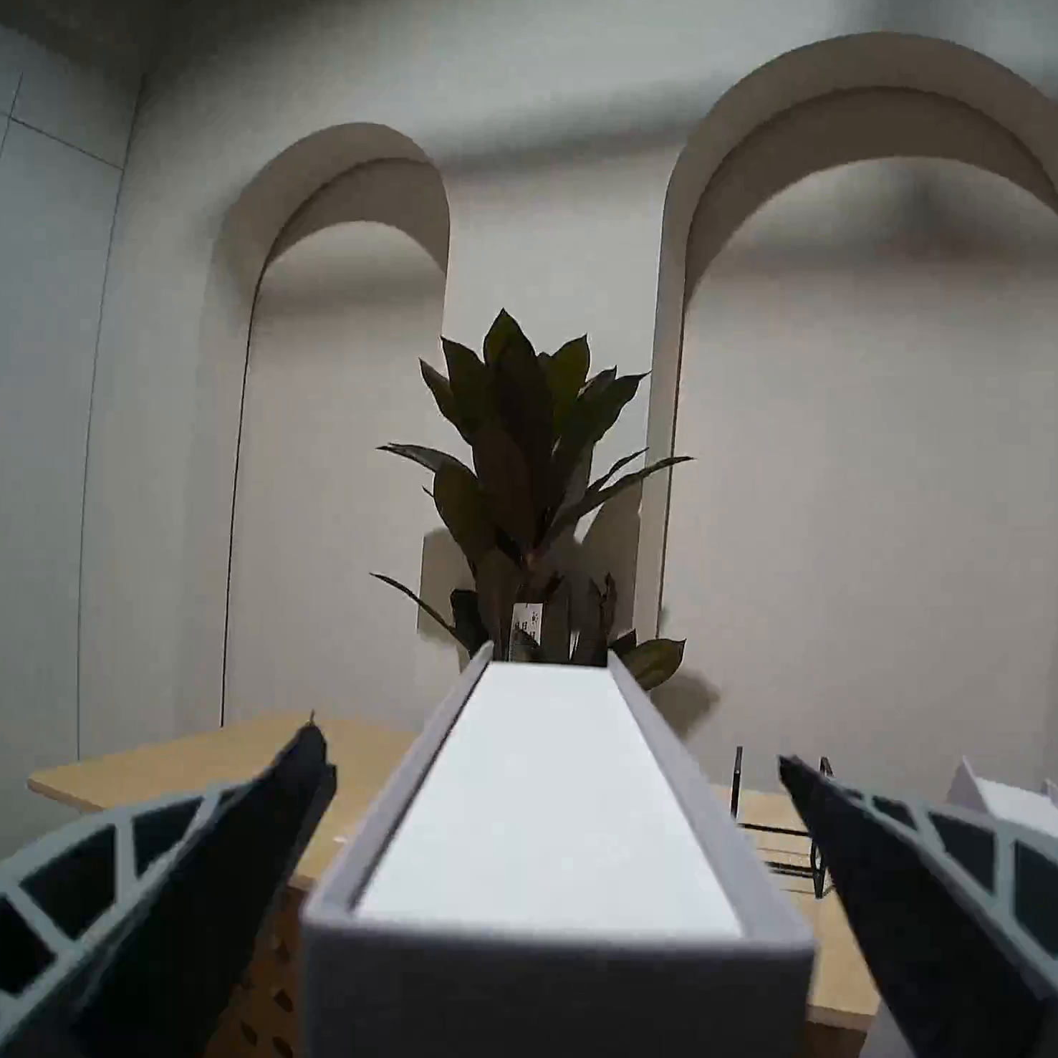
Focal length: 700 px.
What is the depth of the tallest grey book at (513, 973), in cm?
6.9
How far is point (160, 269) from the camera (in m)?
1.854
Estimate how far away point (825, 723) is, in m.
1.405
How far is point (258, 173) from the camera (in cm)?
173.5
